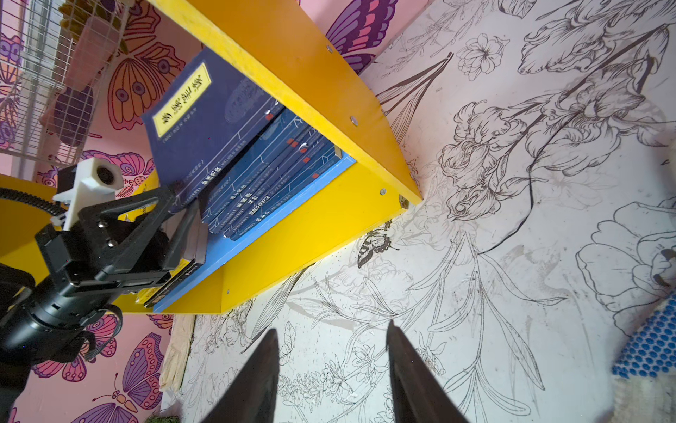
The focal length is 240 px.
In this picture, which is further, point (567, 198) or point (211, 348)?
point (211, 348)

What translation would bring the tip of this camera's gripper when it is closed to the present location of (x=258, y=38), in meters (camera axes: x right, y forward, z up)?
(-0.044, 0.054, 0.148)

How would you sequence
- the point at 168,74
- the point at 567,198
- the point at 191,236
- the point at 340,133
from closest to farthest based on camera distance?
the point at 340,133
the point at 567,198
the point at 191,236
the point at 168,74

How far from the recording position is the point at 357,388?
29.5 centimetres

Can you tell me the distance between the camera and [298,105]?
16.2 cm

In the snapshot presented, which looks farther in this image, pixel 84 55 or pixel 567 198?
pixel 84 55

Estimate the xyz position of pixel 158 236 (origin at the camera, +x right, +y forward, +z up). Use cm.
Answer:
(-19.1, 26.2, -3.1)

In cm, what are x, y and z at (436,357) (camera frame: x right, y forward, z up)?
(10.9, 24.8, -14.8)

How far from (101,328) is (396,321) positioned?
84.0 cm

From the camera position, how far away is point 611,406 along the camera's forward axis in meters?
0.17

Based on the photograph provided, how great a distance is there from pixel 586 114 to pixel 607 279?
0.14 m

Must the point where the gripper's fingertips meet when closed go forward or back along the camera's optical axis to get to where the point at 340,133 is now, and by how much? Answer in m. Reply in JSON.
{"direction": "forward", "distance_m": 0.097}

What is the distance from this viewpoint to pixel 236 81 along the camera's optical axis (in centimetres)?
22.9

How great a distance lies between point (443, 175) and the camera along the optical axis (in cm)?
29.8

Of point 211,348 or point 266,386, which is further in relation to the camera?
point 211,348

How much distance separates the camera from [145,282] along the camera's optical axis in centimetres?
25.0

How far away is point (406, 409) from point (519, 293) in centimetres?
20.6

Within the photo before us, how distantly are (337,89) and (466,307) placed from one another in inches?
9.65

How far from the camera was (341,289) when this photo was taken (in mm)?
353

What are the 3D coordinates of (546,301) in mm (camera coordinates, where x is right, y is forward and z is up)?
(186, 206, -78)

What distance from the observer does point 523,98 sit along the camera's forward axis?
26.2cm

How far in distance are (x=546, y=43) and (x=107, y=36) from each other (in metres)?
0.47

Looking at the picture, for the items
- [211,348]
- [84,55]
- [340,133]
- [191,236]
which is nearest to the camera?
[340,133]

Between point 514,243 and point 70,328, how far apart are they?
43.8 centimetres

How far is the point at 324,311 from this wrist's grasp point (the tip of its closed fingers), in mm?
285

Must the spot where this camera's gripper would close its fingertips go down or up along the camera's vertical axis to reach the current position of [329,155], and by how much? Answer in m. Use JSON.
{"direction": "up", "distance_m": 0.094}

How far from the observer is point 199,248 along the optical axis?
35.9 centimetres
